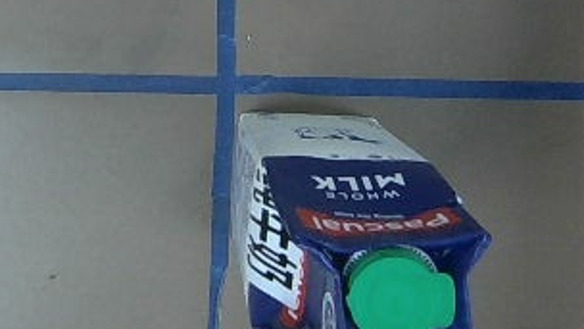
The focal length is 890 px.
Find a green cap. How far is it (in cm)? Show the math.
Location: (400, 299)
Edge pixels: (349, 309), (453, 279)
Apparent size = sqrt((453 - 349)^2 + (309 - 279)^2) = 108 px
Physical size ≈ 3.6 cm
Distance = focal length * physical size / apparent size = 890 * 3.6 / 108 = 29.7 cm
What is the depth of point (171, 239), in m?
0.492
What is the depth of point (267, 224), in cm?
36.1
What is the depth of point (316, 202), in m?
0.338
